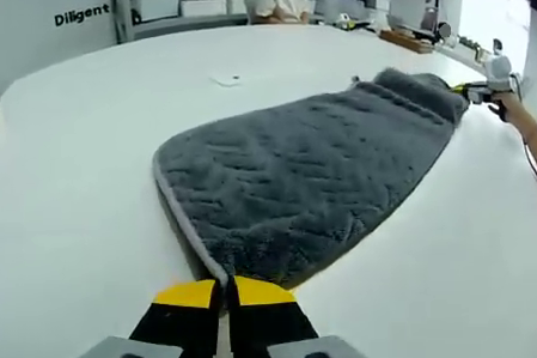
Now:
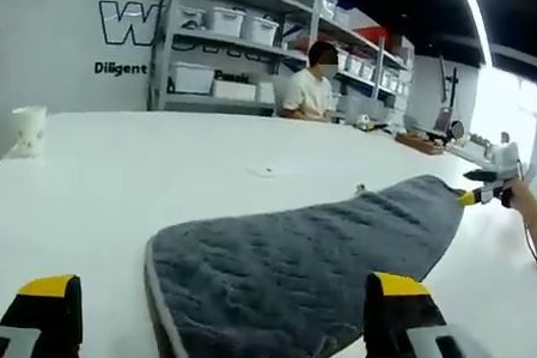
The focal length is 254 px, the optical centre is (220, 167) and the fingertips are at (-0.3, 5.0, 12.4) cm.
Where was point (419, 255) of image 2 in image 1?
[425, 141]
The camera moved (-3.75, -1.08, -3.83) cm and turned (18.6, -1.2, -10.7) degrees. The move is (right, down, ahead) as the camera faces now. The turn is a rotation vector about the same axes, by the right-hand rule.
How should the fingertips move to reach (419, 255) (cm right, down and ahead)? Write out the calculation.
In image 1: (425, 141)
Lens distortion: too large to triangulate
Estimated depth ≈ 21.7 cm
Right of the camera ≈ 23.5 cm
Down from the camera ≈ 10.5 cm
Offset = (right, down, depth) - fingertips = (23.5, 10.5, 21.7) - (-0.3, 5.0, 12.4) = (23.8, 5.5, 9.3) cm
Between the fingers? no
